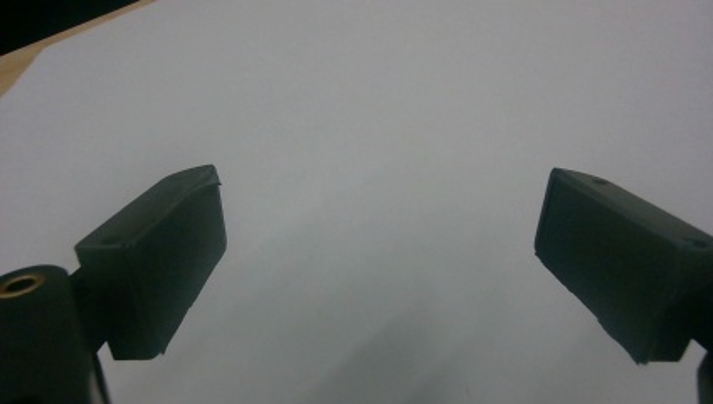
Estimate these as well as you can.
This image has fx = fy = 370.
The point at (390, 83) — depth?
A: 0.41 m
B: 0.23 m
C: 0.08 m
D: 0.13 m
B

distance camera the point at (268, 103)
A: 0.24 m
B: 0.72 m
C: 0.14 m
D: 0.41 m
A

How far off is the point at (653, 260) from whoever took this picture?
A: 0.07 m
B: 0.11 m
A

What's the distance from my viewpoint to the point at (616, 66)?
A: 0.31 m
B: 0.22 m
B

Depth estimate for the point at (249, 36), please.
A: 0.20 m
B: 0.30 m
B

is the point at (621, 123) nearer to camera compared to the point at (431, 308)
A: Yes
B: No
B

